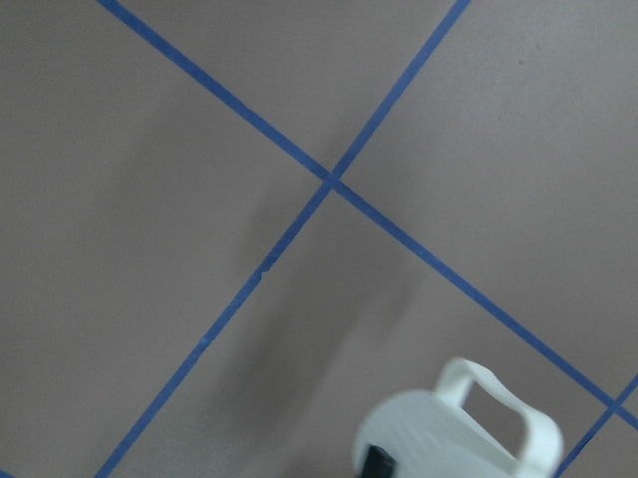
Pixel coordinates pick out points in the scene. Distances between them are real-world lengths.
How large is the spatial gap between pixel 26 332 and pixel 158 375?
0.385ft

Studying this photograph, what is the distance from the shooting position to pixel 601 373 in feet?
1.588

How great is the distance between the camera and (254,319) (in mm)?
424

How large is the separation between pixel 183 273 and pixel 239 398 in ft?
0.429

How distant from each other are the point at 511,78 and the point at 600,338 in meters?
0.279

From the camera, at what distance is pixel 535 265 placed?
1.481 feet

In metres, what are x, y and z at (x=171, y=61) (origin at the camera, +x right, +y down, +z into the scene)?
(-0.120, -0.147, 0.376)

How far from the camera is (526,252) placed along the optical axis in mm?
448

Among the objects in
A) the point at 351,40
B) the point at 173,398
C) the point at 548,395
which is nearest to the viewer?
the point at 351,40

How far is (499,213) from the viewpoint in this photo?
17.21 inches

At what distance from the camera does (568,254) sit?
0.454 meters

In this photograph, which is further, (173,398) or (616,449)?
(616,449)

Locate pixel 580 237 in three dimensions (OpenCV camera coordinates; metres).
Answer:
(0.255, -0.004, 0.452)

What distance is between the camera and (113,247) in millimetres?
397

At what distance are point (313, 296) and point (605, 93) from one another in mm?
331

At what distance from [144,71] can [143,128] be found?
4.6 cm

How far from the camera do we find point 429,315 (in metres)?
0.446

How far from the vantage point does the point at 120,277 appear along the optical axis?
40.2cm

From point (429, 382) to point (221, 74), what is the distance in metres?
0.345

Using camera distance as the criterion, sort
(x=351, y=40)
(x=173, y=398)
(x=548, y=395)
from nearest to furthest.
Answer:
(x=351, y=40)
(x=173, y=398)
(x=548, y=395)

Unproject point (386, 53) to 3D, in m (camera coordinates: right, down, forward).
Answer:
(0.057, -0.162, 0.397)

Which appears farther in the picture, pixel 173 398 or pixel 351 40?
pixel 173 398

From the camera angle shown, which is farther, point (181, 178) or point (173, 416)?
point (173, 416)
